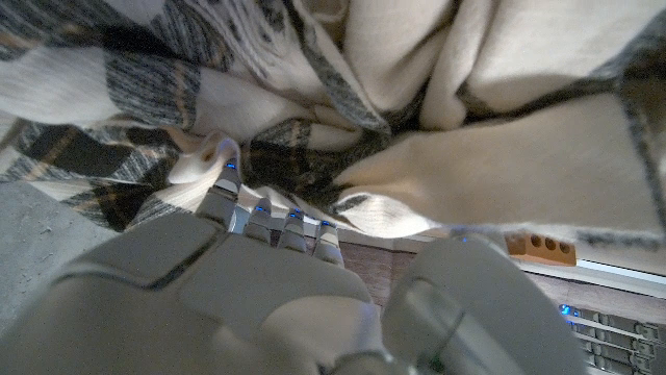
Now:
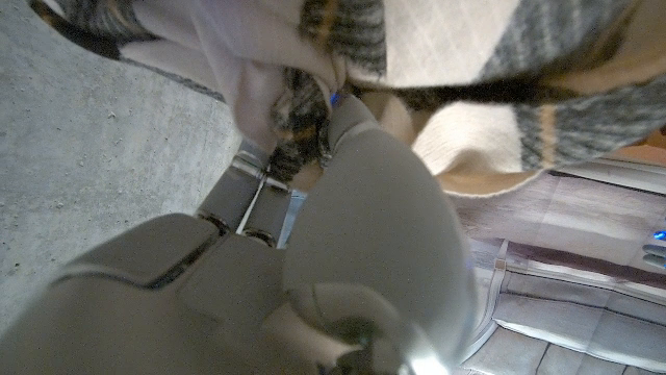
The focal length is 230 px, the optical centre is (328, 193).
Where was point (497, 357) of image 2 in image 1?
out of view
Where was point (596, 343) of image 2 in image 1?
out of view
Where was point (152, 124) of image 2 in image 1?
[90, 233]
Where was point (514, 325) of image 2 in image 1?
out of view
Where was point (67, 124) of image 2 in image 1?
out of view
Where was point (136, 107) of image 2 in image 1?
[75, 219]
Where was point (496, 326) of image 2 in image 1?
out of view
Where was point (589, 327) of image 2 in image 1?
out of view
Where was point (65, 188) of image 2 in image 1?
out of view
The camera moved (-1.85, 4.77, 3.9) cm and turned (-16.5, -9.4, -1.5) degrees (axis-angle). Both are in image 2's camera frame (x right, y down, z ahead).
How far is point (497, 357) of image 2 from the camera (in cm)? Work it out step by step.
Match in image 1: out of view, so can't triangulate
Depth ≈ 64.2 cm
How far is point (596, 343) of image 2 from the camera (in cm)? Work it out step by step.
Match in image 1: out of view, so can't triangulate
Depth ≈ 60.2 cm
